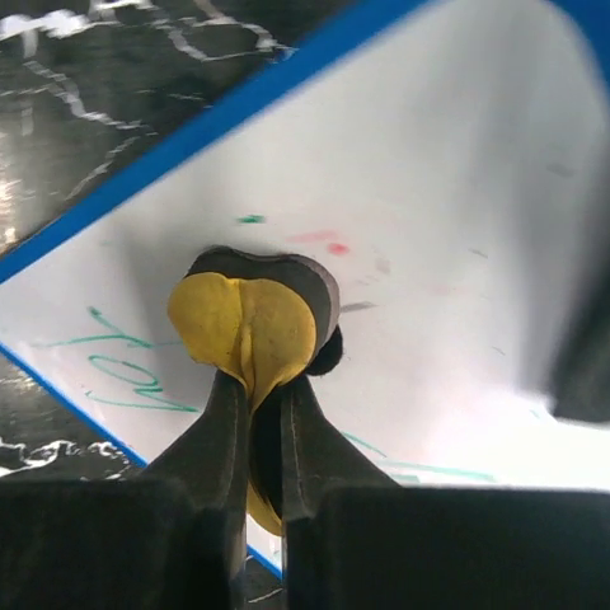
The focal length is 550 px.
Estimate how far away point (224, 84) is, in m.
0.215
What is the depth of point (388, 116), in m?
0.094
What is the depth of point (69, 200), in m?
0.213
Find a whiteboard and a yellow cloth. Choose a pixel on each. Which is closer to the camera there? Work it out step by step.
Whiteboard: at (422, 158), depth ≈ 9.7 cm
Yellow cloth: at (242, 320), depth ≈ 11.8 cm
Comparison: 9.7 < 11.8
Closer to the camera: whiteboard
